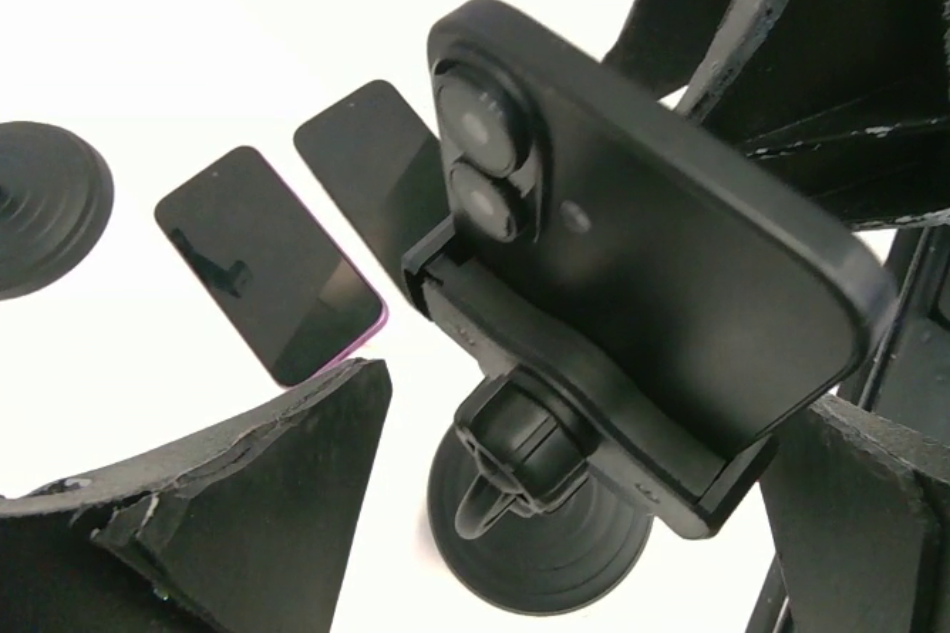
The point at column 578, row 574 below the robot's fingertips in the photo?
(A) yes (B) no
A
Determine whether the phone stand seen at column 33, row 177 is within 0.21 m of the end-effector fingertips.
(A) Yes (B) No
B
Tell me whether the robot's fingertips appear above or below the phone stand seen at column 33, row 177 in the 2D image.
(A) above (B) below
B
